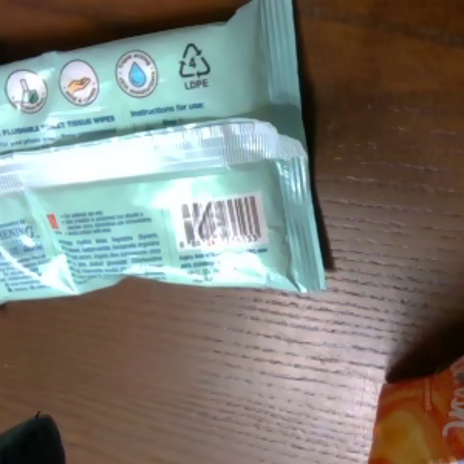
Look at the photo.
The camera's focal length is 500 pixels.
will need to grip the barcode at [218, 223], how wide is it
0.015 m
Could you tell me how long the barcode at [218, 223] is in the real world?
0.027 m
